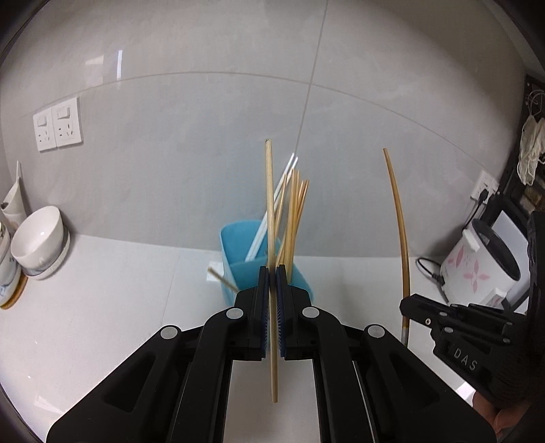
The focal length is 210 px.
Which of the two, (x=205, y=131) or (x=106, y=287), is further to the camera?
(x=106, y=287)

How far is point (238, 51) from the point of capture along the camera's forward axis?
19.2 centimetres

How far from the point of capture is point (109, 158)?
264mm

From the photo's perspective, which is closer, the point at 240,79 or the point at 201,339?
the point at 201,339

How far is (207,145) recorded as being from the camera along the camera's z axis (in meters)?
0.277

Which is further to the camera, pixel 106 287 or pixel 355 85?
pixel 106 287

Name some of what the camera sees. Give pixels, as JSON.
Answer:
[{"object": "blue plastic utensil holder", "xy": [238, 262]}, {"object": "white rice cooker", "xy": [477, 266]}, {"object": "pale wooden chopstick", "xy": [270, 191]}]

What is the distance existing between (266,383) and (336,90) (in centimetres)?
42.8

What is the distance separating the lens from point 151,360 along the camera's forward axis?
0.181 feet

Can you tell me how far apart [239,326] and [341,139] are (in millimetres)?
291

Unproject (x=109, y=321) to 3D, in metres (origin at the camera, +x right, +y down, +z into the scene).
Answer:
(-0.280, 0.169, 0.254)

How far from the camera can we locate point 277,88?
231 mm

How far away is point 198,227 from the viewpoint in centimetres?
37.9

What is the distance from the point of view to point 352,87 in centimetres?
22.9

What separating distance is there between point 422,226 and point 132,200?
639mm

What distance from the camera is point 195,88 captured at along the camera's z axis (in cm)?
22.0

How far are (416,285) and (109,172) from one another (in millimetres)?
718

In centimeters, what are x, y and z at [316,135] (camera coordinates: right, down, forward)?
(6.7, -12.8, 27.8)
